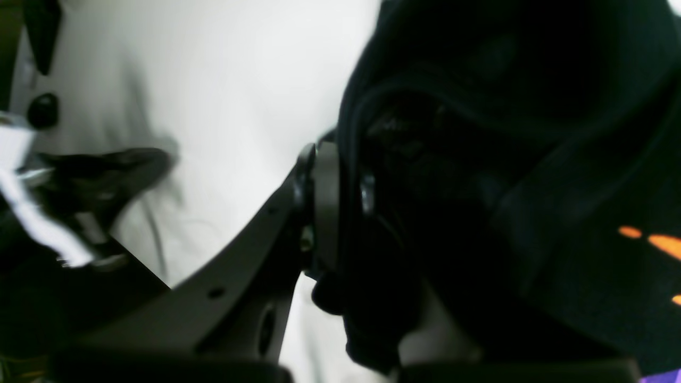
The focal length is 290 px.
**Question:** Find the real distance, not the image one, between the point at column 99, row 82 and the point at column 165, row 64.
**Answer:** That's roughly 16.3 cm.

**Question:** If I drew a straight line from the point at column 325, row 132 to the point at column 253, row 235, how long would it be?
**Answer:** I'd say 16.6 cm.

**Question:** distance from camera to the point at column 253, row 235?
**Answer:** 7.4 cm or so.

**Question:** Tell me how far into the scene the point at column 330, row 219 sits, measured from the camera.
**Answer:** I'd estimate 9.3 cm.

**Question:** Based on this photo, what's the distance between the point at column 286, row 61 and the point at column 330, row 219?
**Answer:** approx 19.7 cm

